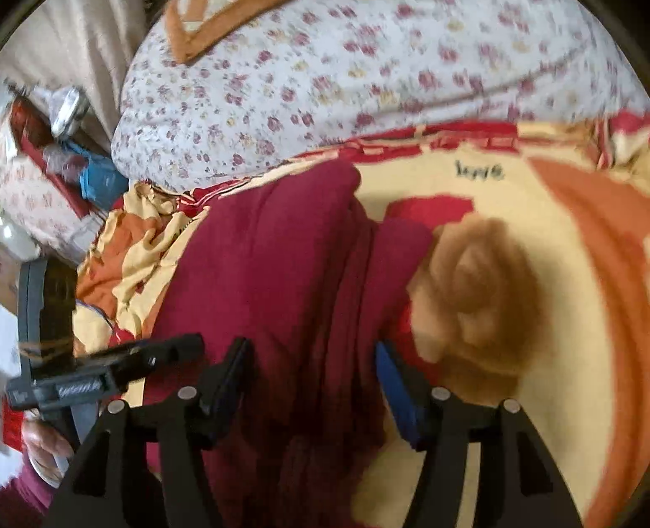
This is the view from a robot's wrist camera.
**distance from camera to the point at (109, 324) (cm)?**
The scene depth at the point at (109, 324) is 40.5 cm.

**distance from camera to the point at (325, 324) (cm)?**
The scene depth at the point at (325, 324) is 12.4 cm.

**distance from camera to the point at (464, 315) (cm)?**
The scene depth at the point at (464, 315) is 13.4 cm.

